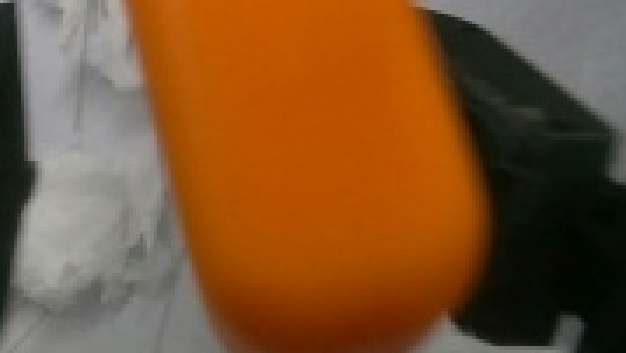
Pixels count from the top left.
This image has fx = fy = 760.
Looking at this photo, what's the depth of the spot at pixel [15, 326]?
Answer: Depth: 6.8 inches.
Looking at this photo, what's the depth of the spot at pixel [71, 26]?
Answer: Depth: 8.4 inches.
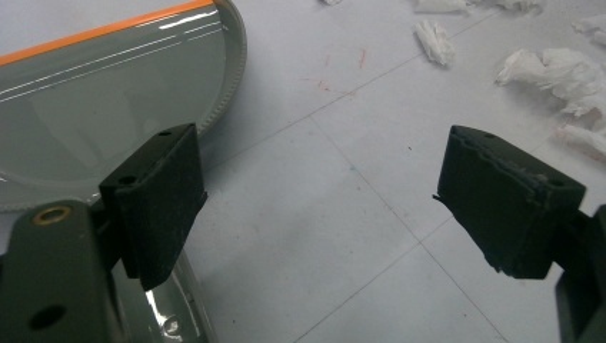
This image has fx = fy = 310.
Looking at this photo, what's the depth of the spot at pixel [443, 147]?
Answer: Depth: 6.9 inches.
Looking at this photo, what's the depth of the spot at pixel [265, 272]?
Answer: Depth: 5.6 inches.
